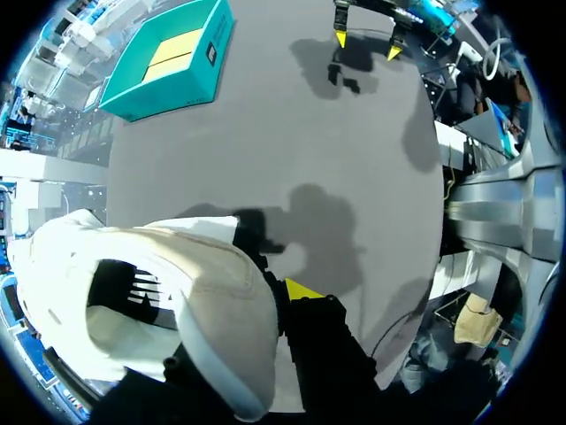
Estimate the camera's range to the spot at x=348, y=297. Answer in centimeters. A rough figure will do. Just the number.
38
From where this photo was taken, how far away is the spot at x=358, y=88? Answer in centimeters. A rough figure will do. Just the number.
36
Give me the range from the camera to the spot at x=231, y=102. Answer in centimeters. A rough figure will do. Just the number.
37
